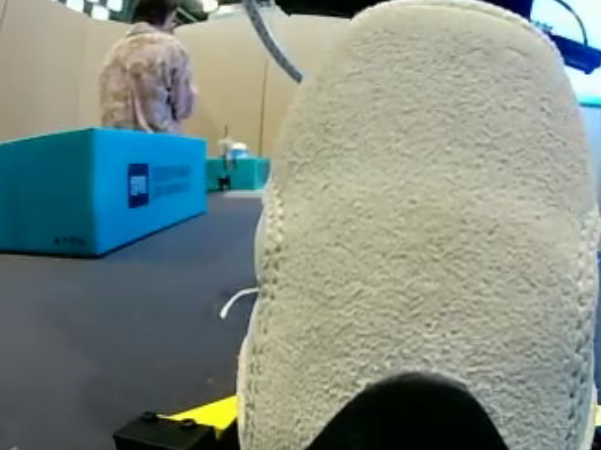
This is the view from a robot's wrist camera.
[request] In this picture, how far from the camera is the surface at [248, 229]?
[reply] 57 cm
[request] Report the point-to-point distance between the surface at [347, 0] and the surface at [99, 292].
[reply] 28 cm
[request] Is the surface at [220, 292] further away from the camera than the surface at [300, 123]? Answer yes or no.
[reply] yes
[request] The surface at [144, 151] is how far from the surface at [248, 229]?
[reply] 19 cm
[request] how far apart the surface at [220, 292] and the surface at [484, 80]
[reply] 28 cm
[request] Estimate depth: the surface at [347, 0].
[reply] 14 cm
